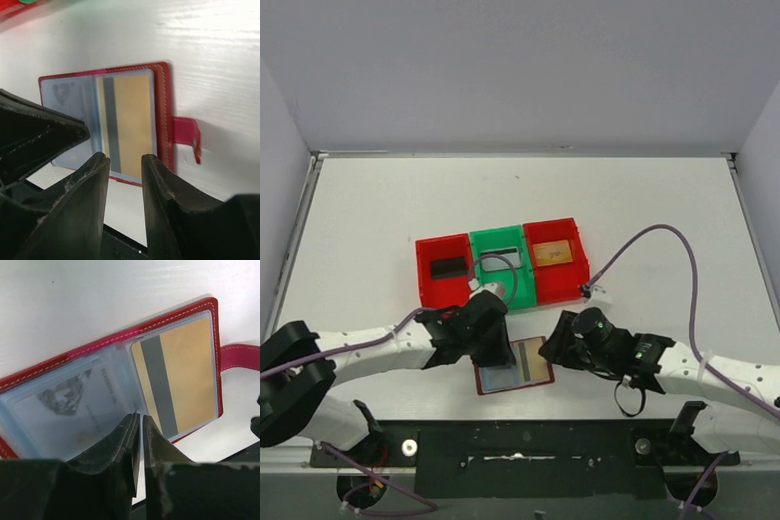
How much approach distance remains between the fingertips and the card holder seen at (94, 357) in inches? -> 0.7in
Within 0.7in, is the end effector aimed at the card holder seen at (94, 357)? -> nope
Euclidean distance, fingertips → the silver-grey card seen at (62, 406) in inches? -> 1.9in
